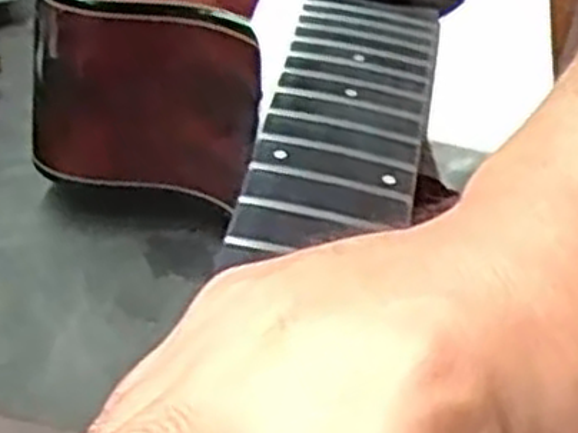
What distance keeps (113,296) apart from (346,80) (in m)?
0.150

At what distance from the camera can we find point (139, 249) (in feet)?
1.606

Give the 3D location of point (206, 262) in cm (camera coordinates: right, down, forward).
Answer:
(-3.9, 2.2, 49.6)

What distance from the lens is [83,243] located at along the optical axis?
49.9cm

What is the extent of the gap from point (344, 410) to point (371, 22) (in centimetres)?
28.9

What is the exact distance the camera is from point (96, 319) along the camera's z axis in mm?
443

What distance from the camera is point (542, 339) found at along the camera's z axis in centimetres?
19.3

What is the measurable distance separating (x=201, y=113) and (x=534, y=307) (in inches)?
10.94

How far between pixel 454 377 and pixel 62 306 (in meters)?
0.298

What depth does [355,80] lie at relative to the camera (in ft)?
1.268

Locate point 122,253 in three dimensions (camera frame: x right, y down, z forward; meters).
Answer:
(-0.079, 0.018, 0.488)

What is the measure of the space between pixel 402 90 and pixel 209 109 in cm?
10.3

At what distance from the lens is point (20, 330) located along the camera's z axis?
0.434 metres

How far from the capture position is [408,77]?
1.296 feet

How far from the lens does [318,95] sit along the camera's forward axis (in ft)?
1.228

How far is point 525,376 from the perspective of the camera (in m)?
0.186

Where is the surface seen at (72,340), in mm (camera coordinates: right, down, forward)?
(-90, 52, 430)
